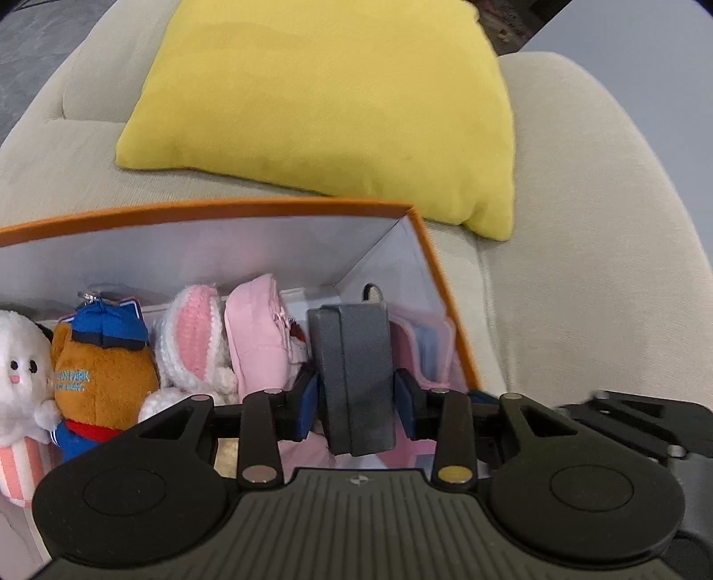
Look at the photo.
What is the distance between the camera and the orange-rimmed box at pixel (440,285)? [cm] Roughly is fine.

17

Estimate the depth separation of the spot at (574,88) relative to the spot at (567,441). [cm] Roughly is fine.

30

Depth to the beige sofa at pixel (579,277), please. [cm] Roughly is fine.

32

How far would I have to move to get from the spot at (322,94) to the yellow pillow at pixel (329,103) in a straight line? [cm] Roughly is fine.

1

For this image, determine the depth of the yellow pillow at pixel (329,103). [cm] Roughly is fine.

24

